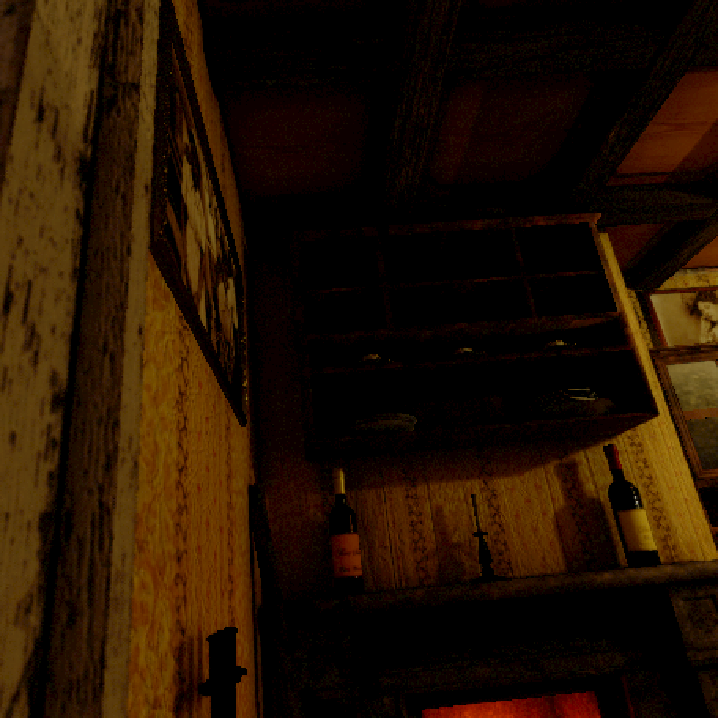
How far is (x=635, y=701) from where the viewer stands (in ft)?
5.84

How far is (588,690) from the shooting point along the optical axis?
1879 mm

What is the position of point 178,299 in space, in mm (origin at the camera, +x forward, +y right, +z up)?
(926, -340, 107)

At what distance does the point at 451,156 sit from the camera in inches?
88.2

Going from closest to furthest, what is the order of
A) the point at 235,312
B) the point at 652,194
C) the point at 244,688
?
the point at 244,688, the point at 235,312, the point at 652,194

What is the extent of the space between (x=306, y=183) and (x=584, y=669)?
221 cm

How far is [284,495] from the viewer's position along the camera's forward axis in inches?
80.4

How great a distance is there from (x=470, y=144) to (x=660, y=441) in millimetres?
1520

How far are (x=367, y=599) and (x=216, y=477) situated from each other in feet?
2.80

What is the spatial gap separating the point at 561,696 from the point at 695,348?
5.73 feet

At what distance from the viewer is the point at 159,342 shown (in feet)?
2.62

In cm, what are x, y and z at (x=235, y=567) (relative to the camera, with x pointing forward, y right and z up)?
(131, -34, -57)

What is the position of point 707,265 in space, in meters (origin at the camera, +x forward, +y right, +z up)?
(3.37, 2.18, 0.57)

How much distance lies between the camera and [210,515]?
3.47 ft

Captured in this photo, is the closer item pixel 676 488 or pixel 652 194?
pixel 676 488

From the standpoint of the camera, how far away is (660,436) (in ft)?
7.47

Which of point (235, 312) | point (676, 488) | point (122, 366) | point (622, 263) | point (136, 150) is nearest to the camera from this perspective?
point (122, 366)

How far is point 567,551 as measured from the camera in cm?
204

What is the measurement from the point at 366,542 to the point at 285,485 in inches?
15.8

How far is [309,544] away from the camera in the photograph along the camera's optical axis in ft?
6.47

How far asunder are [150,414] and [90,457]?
0.92 ft

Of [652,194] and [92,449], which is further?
[652,194]

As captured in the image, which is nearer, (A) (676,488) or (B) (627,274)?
(A) (676,488)
